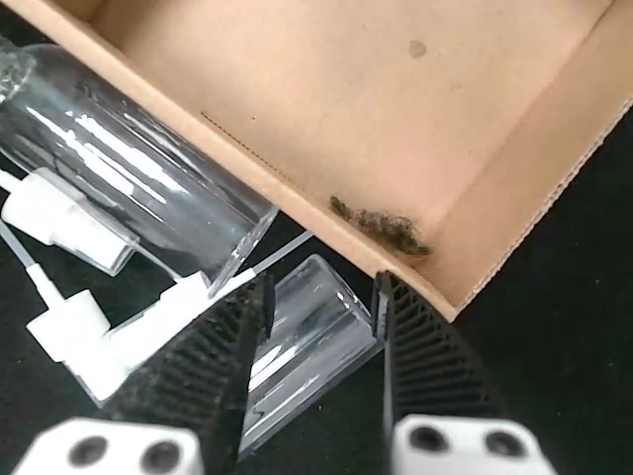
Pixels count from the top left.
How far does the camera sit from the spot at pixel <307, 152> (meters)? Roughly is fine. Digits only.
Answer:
0.17
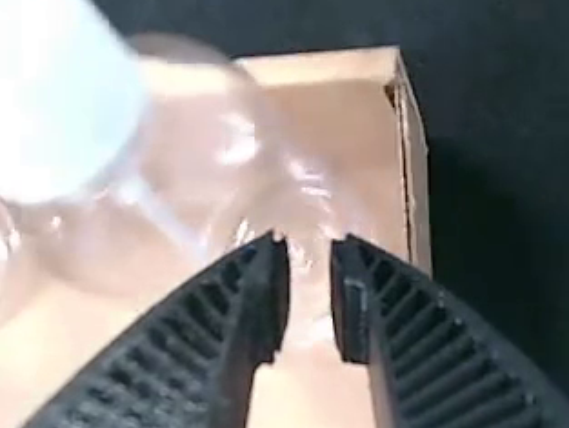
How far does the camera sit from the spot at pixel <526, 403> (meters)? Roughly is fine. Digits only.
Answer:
0.10
